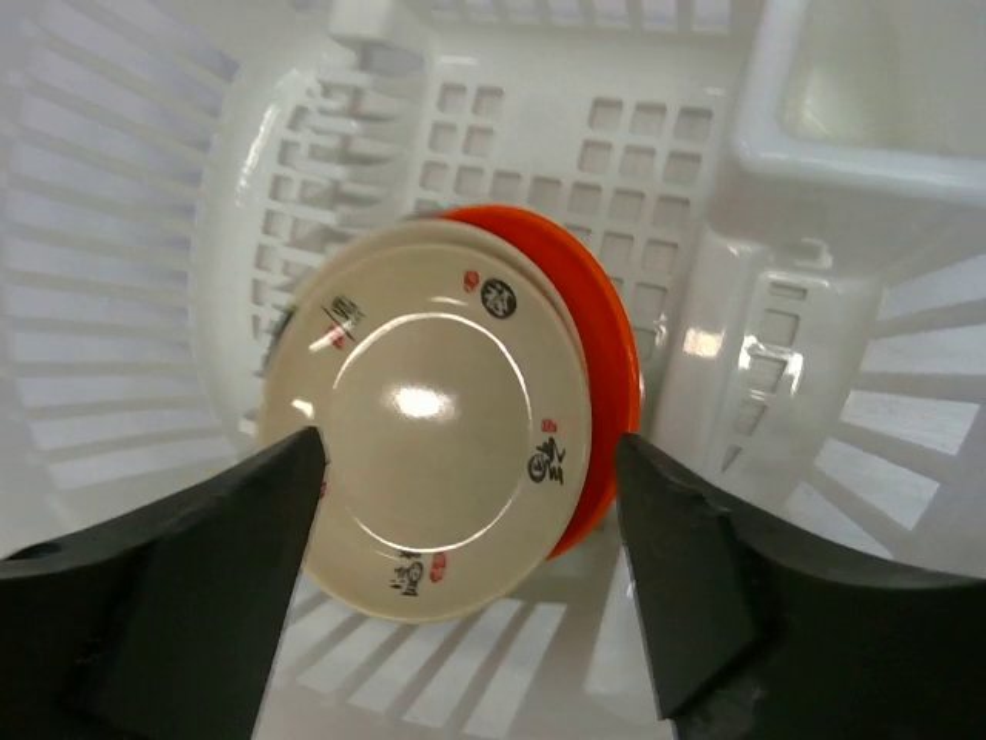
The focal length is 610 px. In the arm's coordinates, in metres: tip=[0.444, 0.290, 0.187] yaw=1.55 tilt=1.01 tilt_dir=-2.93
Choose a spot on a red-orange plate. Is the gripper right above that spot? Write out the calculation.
Red-orange plate: at (612, 363)
Spot straight below the gripper: (552, 441)
Offset right in the picture ~ 0.024 m
Offset up in the picture ~ 0.029 m
Picture right, in the arm's axes = (cos(yaw), sin(yaw)) = (cos(1.55), sin(1.55)) = (0.021, 1.000)
Picture up, in the arm's axes = (-sin(yaw), cos(yaw)) = (-1.000, 0.021)
Move = offset right * picture right + offset up * picture up = 0.024 * (0.021, 1.000) + 0.029 * (-1.000, 0.021) = (-0.028, 0.025) m
Target = tip + move = (0.444, 0.290) + (-0.028, 0.025) = (0.416, 0.315) m
Distance to move = sqrt((-0.028)**2 + 0.025**2) = 0.038 m
Lined up (within 0.02 m)? 0.038 >= 0.02, so no
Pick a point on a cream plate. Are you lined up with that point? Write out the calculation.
Cream plate: at (424, 417)
Spot straight below the gripper: (552, 441)
Offset right in the picture ~ -0.056 m
Offset up in the picture ~ 0.009 m
Picture right, in the arm's axes = (cos(yaw), sin(yaw)) = (cos(1.55), sin(1.55)) = (0.021, 1.000)
Picture up, in the arm's axes = (-sin(yaw), cos(yaw)) = (-1.000, 0.021)
Move = offset right * picture right + offset up * picture up = -0.056 * (0.021, 1.000) + 0.009 * (-1.000, 0.021) = (-0.010, -0.056) m
Target = tip + move = (0.444, 0.290) + (-0.010, -0.056) = (0.434, 0.234) m
Distance to move = sqrt((-0.010)**2 + (-0.056)**2) = 0.057 m
Lined up (within 0.02 m)? 0.057 >= 0.02, so no
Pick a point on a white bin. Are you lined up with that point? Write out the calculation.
White bin: at (647, 154)
Spot straight below the gripper: (552, 441)
Offset right in the picture ~ 0.029 m
Offset up in the picture ~ 0.141 m
Picture right, in the arm's axes = (cos(yaw), sin(yaw)) = (cos(1.55), sin(1.55)) = (0.021, 1.000)
Picture up, in the arm's axes = (-sin(yaw), cos(yaw)) = (-1.000, 0.021)
Move = offset right * picture right + offset up * picture up = 0.029 * (0.021, 1.000) + 0.141 * (-1.000, 0.021) = (-0.140, 0.032) m
Target = tip + move = (0.444, 0.290) + (-0.140, 0.032) = (0.304, 0.322) m
Distance to move = sqrt((-0.140)**2 + 0.032**2) = 0.144 m
Lined up (within 0.02 m)? 0.144 >= 0.02, so no
